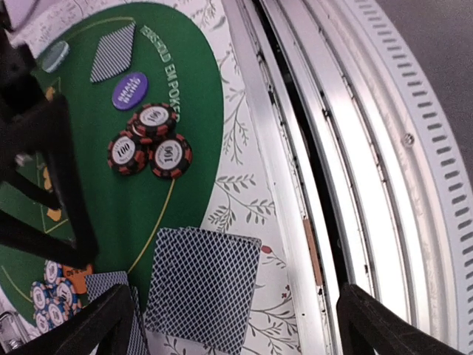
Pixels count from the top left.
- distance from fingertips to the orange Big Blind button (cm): 20.5
